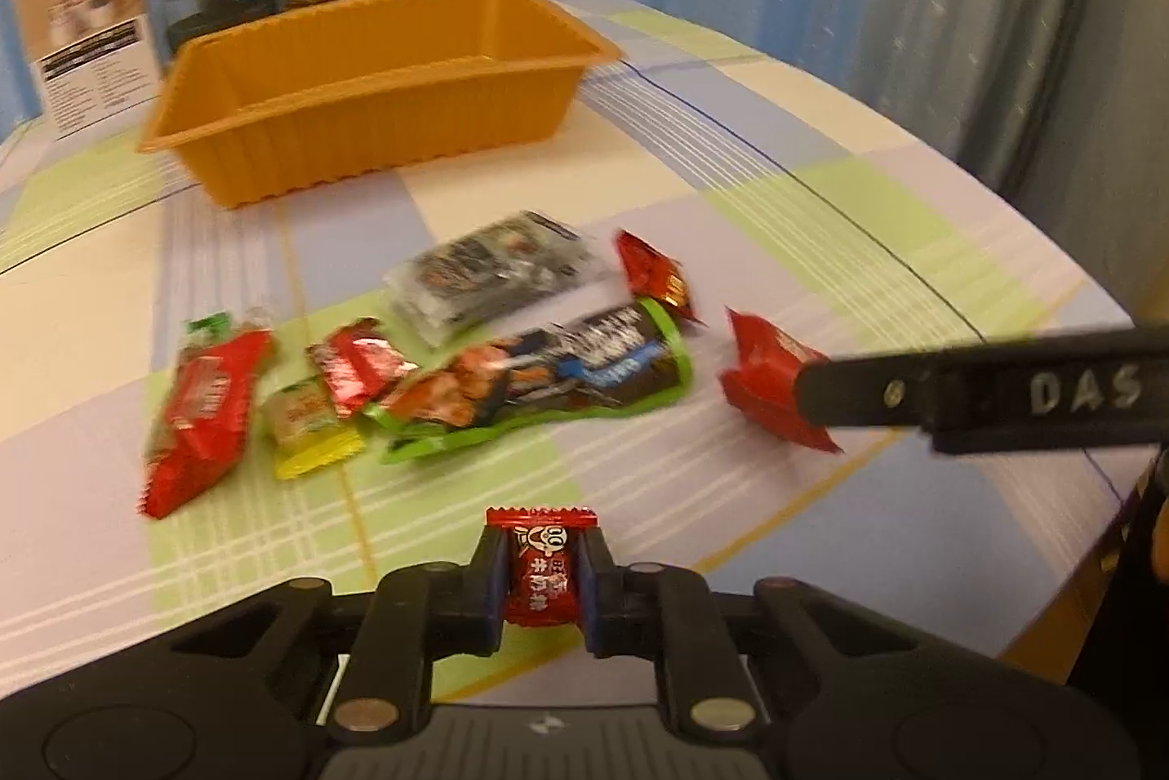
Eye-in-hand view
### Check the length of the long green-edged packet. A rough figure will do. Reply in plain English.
107 millimetres or so.

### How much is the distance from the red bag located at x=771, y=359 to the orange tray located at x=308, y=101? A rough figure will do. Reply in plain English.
My estimate is 243 millimetres.

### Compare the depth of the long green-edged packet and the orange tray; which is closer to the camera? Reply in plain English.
It looks like the long green-edged packet is nearer.

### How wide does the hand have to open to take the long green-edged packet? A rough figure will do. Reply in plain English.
My estimate is 31 millimetres.

